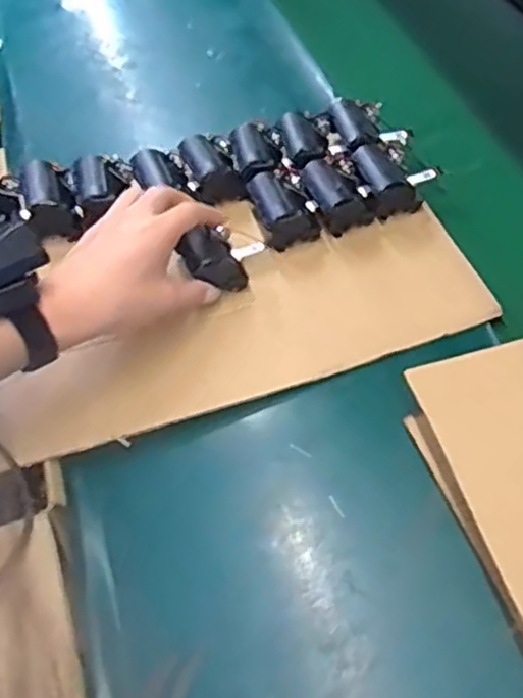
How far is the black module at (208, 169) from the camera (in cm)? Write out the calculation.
Edges: (194, 135), (226, 202)
Actual span ≈ 7.3 cm
Span in pixels = √((226 − 194)² + (202 − 135)²) = 74 px
Focal length ≈ 710 px
Distance from the camera = focal length × actual span / span in pixels = 710 × 7.3 / 74 = 70.0 cm
